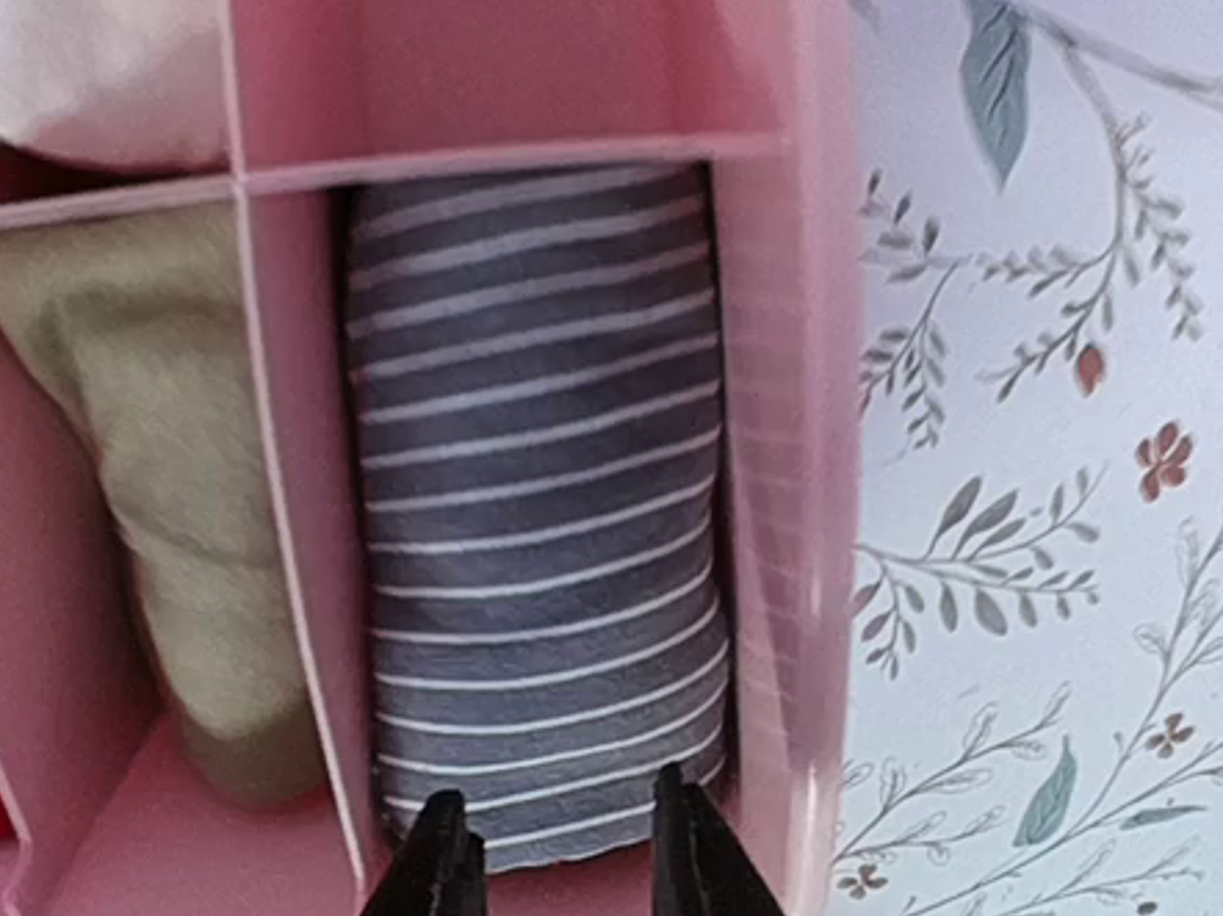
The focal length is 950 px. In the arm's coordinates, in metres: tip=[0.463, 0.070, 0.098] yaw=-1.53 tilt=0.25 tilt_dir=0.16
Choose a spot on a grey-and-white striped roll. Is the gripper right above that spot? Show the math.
Grey-and-white striped roll: pixel (543, 488)
Going straight down, the gripper lands at: (569, 692)
Error right in the picture ≈ -0.003 m
Error up in the picture ≈ 0.027 m
Picture right, in the arm's axes = (cos(yaw), sin(yaw)) = (cos(-1.53), sin(-1.53)) = (0.041, -0.999)
Picture up, in the arm's axes = (-sin(yaw), cos(yaw)) = (0.999, 0.041)
Move = error right × picture right + error up × picture up = -0.003 × (0.041, -0.999) + 0.027 × (0.999, 0.041) = (0.027, 0.004) m
Goal = tip + move = (0.463, 0.070) + (0.027, 0.004) = (0.490, 0.074) m
Length of the move = √(0.027² + 0.004²) = 0.027 m
Lined up (within 0.02 m)? 0.027 ≥ 0.02, so no
